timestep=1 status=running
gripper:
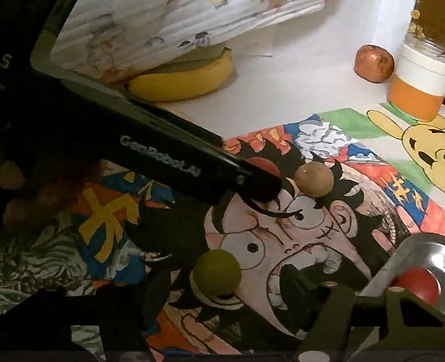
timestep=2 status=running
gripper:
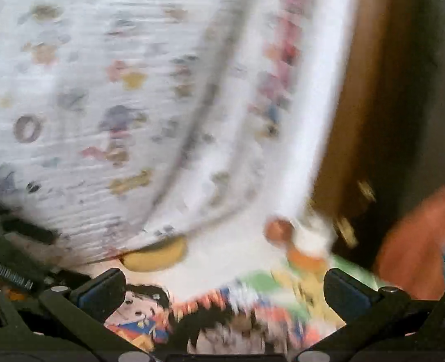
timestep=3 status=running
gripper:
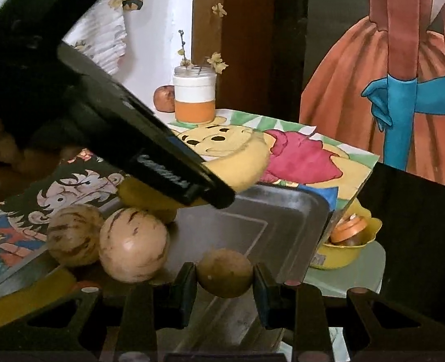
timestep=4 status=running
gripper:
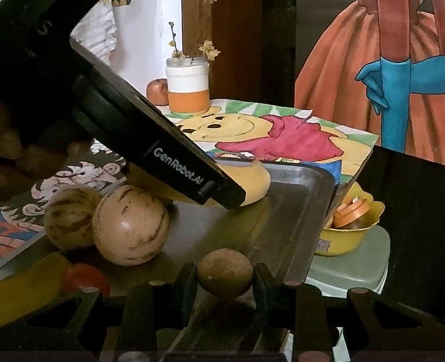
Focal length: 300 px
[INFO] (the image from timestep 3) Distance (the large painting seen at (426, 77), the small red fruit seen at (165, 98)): 58.0 centimeters
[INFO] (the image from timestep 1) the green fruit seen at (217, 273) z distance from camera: 15.9 centimeters
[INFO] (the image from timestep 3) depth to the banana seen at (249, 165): 23.6 centimeters
